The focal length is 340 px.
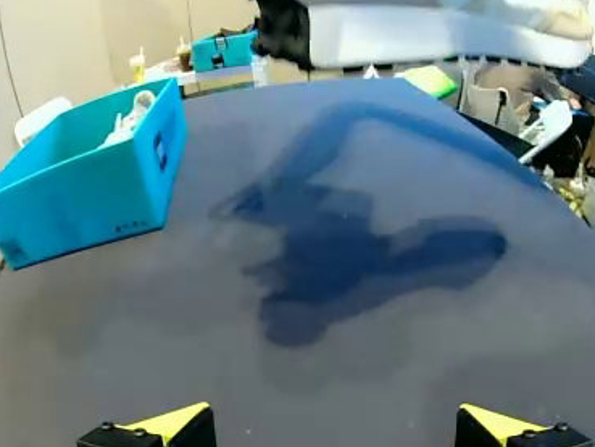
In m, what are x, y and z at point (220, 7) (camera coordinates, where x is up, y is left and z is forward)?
(1.505, 0.564, 1.971)

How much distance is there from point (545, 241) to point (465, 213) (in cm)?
12.6

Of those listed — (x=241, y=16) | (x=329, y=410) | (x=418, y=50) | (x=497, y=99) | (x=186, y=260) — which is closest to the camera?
(x=418, y=50)

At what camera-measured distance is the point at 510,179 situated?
20.10 inches

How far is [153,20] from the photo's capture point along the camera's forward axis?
198.4 cm

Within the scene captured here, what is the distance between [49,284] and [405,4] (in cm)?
51.0

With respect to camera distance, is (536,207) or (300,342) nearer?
(300,342)

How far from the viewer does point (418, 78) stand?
5.798 ft

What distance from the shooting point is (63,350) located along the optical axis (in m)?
0.301

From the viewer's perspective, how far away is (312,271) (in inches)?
14.46

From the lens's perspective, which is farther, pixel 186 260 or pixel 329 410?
pixel 186 260

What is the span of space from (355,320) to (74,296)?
350 mm

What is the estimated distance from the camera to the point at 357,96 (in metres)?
0.863

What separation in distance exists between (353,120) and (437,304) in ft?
1.652

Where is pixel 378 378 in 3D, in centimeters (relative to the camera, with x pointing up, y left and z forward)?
(-13.0, -6.7, 26.1)

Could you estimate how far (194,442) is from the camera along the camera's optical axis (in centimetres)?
8.0

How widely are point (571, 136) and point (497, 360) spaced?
2476 millimetres

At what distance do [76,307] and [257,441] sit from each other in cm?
28.3

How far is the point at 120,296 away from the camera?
0.360 metres

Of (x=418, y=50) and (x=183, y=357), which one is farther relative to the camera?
(x=183, y=357)

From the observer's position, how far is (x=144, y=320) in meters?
0.330

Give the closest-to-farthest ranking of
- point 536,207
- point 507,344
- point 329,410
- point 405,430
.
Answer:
1. point 405,430
2. point 329,410
3. point 507,344
4. point 536,207

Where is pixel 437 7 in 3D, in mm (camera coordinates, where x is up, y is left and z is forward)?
(116, -66, 140)
